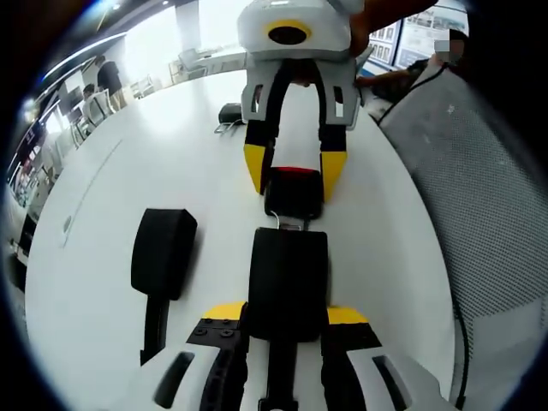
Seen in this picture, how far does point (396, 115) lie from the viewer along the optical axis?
9.10 inches

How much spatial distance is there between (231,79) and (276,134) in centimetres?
44.7

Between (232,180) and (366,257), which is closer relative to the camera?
(366,257)

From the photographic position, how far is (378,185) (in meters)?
0.18

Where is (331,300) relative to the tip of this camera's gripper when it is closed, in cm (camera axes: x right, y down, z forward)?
(3.4, 0.3, 0.8)

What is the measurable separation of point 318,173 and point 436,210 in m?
0.17

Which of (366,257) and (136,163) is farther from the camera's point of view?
(136,163)

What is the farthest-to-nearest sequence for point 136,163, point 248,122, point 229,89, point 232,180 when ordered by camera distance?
point 229,89 > point 136,163 > point 232,180 > point 248,122

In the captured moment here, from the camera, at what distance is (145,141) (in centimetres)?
24.2

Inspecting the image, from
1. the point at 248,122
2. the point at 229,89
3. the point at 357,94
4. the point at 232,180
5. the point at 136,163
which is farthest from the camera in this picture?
the point at 229,89

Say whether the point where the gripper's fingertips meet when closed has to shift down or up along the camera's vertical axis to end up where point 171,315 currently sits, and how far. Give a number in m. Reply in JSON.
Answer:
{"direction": "down", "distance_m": 0.020}

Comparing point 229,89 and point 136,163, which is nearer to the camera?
point 136,163

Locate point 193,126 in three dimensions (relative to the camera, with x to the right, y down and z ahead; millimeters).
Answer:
(-148, -155, 252)

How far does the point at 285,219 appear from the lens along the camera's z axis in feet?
0.51

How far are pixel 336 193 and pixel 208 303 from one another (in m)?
0.15

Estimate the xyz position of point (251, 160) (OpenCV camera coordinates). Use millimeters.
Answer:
(-27, -52, 156)

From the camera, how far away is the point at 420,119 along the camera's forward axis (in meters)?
0.18

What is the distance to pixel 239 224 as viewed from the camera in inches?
6.16

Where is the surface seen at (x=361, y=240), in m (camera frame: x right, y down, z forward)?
(0.071, 0.020, 0.150)

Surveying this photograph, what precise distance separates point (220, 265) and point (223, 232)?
0.099 feet

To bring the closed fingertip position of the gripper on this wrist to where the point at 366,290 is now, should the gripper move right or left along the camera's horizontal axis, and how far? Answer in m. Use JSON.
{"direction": "right", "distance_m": 0.064}

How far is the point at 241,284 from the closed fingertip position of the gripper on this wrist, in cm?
3.8

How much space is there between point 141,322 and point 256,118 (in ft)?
0.69

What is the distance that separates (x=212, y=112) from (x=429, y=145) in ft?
1.19

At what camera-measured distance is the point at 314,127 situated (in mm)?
242

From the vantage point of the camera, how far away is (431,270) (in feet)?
0.43

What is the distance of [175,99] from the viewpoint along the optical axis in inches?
13.83
